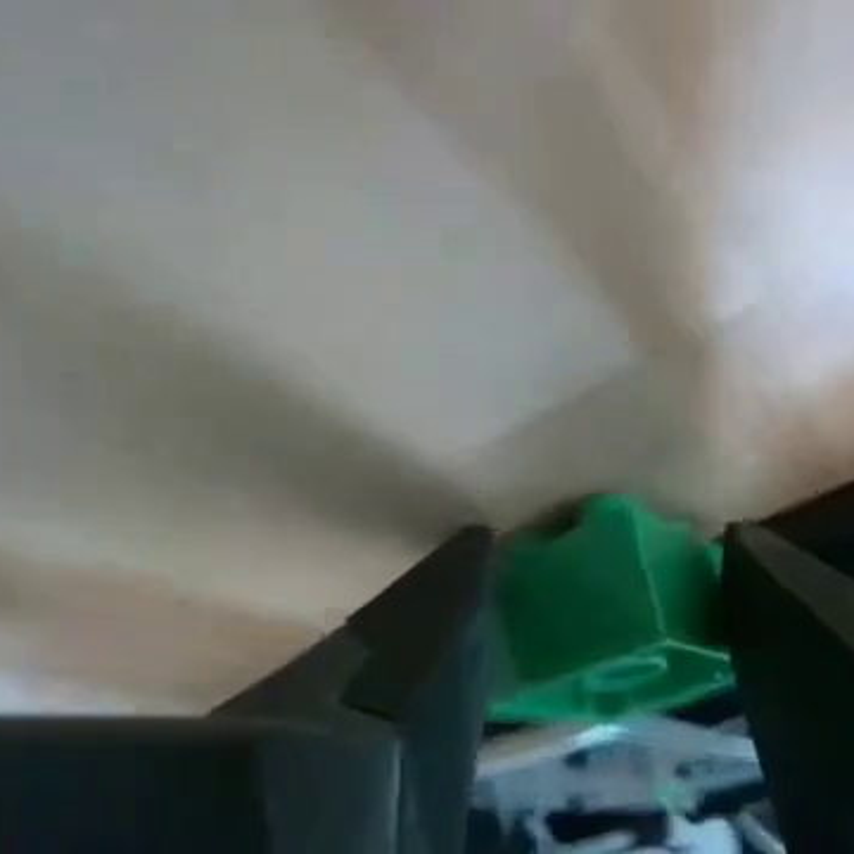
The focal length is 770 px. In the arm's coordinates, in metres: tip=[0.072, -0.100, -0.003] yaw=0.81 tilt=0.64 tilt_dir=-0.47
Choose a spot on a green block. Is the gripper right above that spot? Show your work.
Green block: at (603, 610)
Where the gripper would land: (598, 562)
Offset right in the image: about -0.003 m
Offset up in the image: about 0.004 m
Image right, in the arm's axes = (cos(yaw), sin(yaw)) = (cos(0.81), sin(0.81)) = (0.689, 0.724)
Image up, in the arm's axes = (-sin(yaw), cos(yaw)) = (-0.724, 0.689)
Move = offset right * image right + offset up * image up = -0.003 * (0.689, 0.724) + 0.004 * (-0.724, 0.689) = (-0.005, 0.001) m
Goal = tip + move = (0.072, -0.100) + (-0.005, 0.001) = (0.067, -0.099) m
Distance to move = sqrt((-0.005)^2 + 0.001^2) = 0.005 m
Lined up (within 0.02 m)? 0.005 < 0.02, so yes
